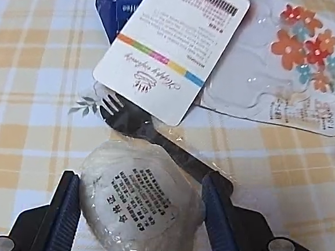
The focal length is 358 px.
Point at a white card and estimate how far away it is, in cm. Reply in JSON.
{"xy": [176, 45], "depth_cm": 24.4}
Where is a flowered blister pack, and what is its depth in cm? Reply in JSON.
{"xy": [292, 62], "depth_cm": 26.5}
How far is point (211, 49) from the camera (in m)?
0.242
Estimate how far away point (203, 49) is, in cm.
24.2
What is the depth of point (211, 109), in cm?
25.1
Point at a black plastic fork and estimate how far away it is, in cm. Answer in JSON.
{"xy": [147, 128], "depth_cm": 23.4}
